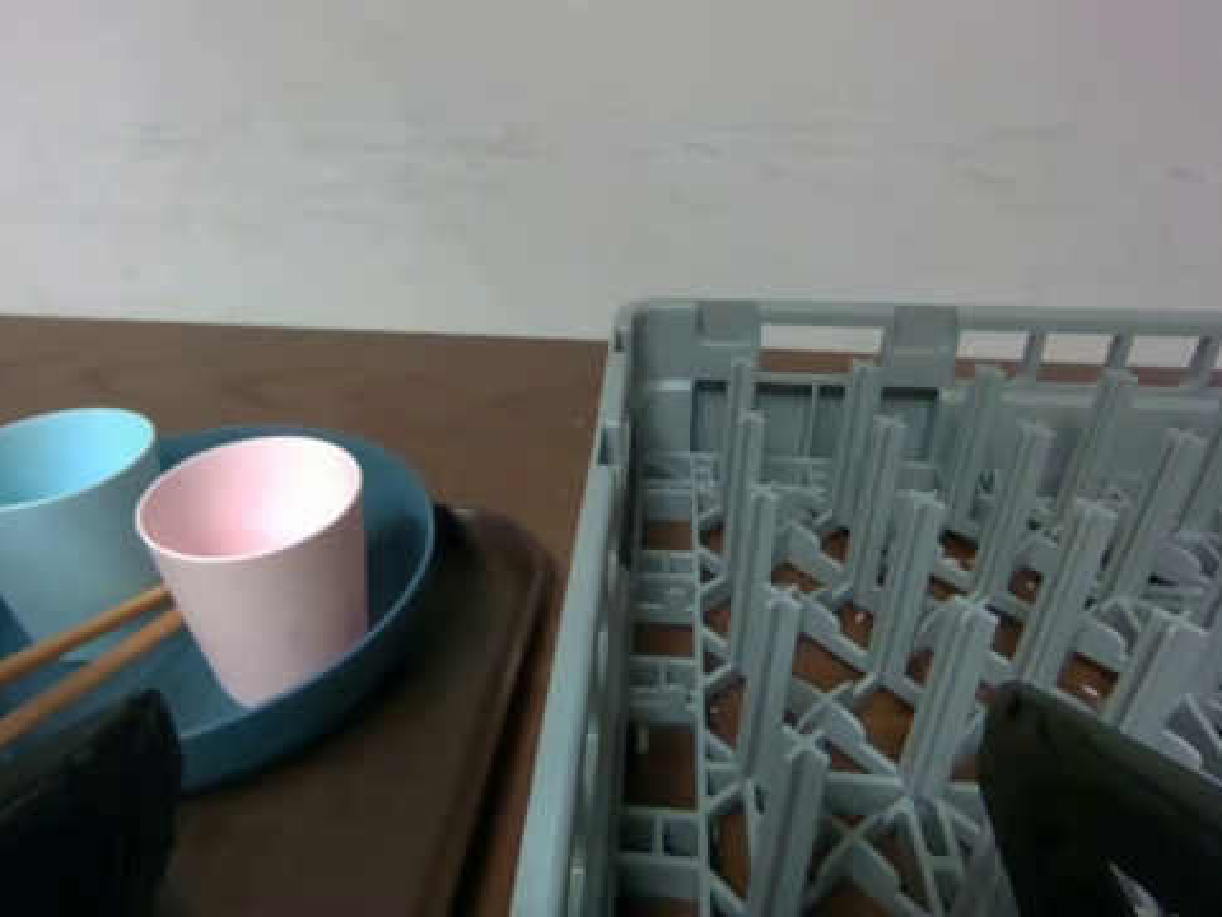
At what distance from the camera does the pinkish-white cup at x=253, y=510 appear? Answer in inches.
roughly 12.3 inches
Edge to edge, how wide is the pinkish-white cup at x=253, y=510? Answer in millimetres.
roughly 66 millimetres
